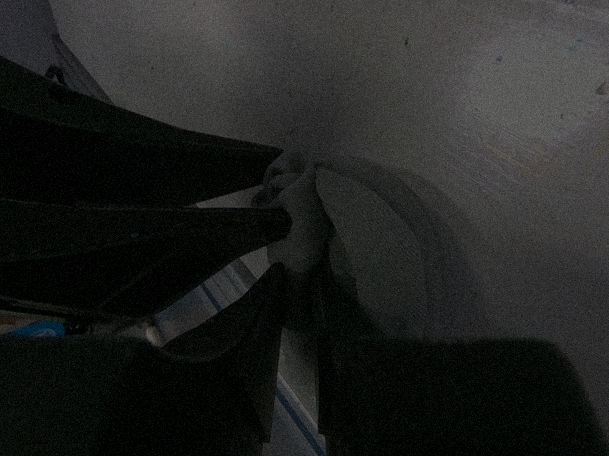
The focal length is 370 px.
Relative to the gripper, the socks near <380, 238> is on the right.
